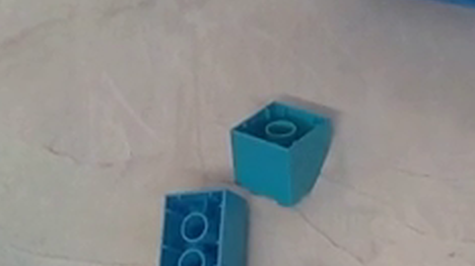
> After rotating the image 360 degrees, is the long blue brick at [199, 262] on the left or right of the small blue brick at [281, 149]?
left
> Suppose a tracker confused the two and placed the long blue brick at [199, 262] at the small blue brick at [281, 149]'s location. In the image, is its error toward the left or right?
right
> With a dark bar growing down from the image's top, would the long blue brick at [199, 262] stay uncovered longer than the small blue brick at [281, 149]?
yes
